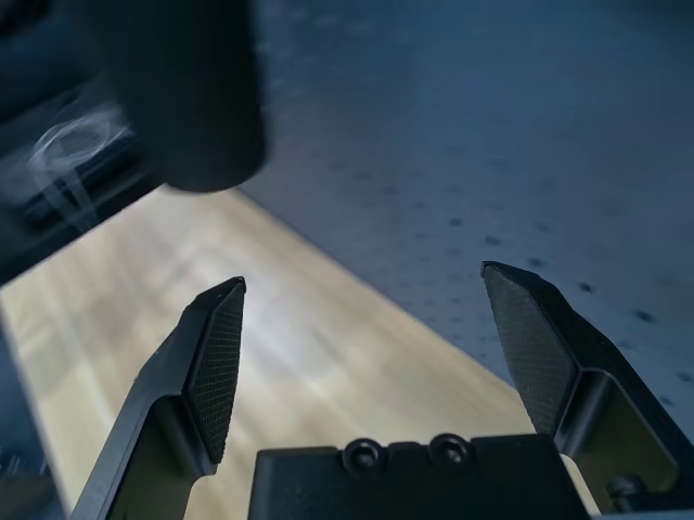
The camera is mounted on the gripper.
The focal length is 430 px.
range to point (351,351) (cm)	35.4
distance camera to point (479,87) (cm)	18.3
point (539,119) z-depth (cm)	17.4
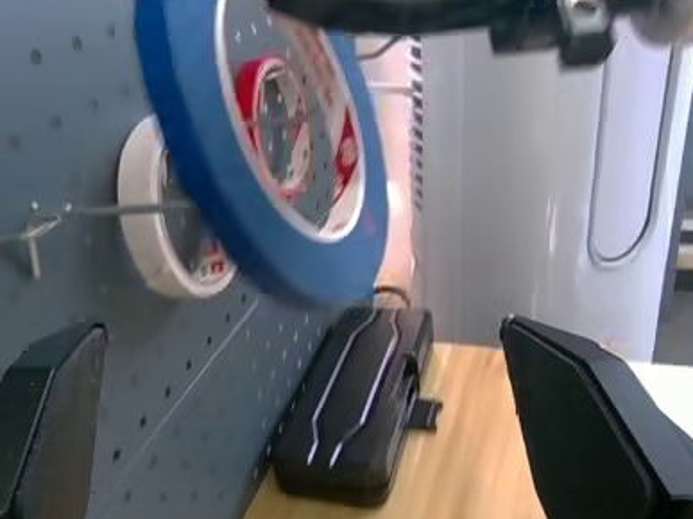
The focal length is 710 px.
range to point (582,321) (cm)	99.2
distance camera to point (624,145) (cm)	89.2
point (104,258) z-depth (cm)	29.3
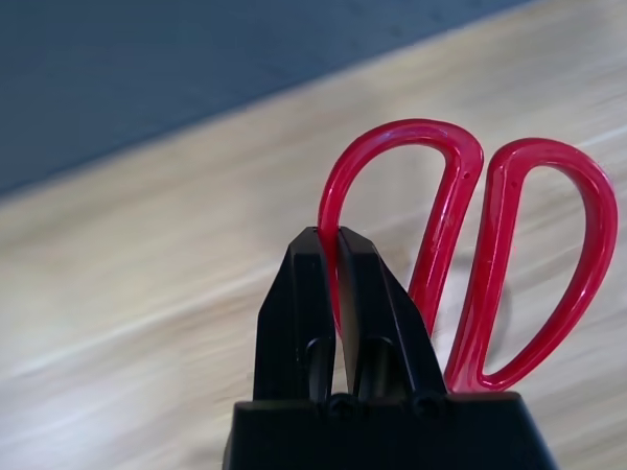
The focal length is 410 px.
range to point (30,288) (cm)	23.4
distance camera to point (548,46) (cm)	24.0
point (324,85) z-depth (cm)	25.5
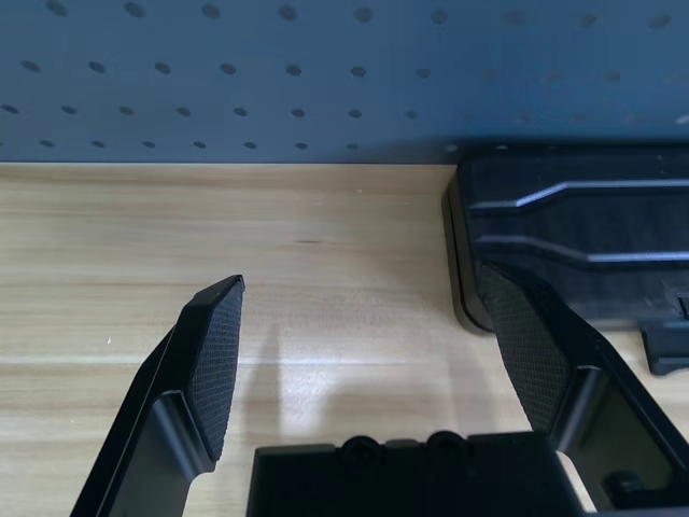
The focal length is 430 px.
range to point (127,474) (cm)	6.7
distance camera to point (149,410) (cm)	7.6
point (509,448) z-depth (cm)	6.4
